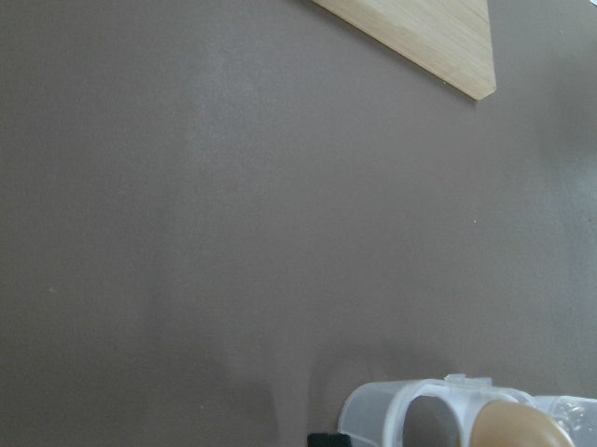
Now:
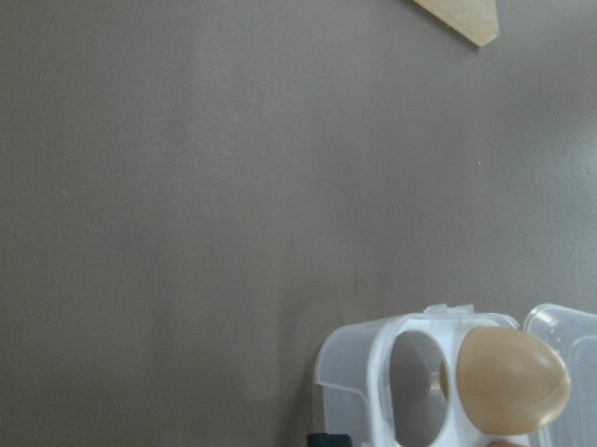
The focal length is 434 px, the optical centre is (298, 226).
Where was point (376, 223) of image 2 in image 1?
[368, 293]
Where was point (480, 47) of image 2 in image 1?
[478, 101]
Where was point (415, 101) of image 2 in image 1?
[410, 163]
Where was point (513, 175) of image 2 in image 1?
[511, 230]
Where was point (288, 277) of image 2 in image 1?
[276, 358]
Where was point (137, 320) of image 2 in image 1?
[120, 417]
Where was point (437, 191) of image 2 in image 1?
[432, 254]
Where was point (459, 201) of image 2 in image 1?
[454, 263]
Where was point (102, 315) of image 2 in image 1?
[85, 414]
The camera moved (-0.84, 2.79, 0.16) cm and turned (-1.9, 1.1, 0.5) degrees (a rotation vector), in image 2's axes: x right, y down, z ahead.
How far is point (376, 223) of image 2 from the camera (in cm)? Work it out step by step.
Match in image 1: (368, 293)
Lens distortion: small
With the camera's turn undone = (368, 293) rotated by (1.9, -1.1, -0.5) degrees = (360, 278)
Disparity in y = 278 - 223 = 55 px
Pixels from centre = 278 - 226 = 52 px
Depth = (focal length * move down - pixels from centre * move ahead) / disparity = (434 * 2.79 - 52 * 0.16) / 55 = (1210.86 - 8.32) / 55 = 1202.54 / 55 = 21.9 cm
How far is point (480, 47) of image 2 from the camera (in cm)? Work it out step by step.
Match in image 1: (478, 101)
Lens distortion: small
With the camera's turn undone = (478, 101) rotated by (1.9, -1.1, -0.5) degrees = (469, 85)
Disparity in y = 85 - 47 = 38 px
Pixels from centre = 85 - 226 = -141 px
Depth = (focal length * move down - pixels from centre * move ahead) / disparity = (434 * 2.79 - (-141) * 0.16) / 38 = (1210.86 - (-22.56)) / 38 = 1233.42 / 38 = 32.5 cm
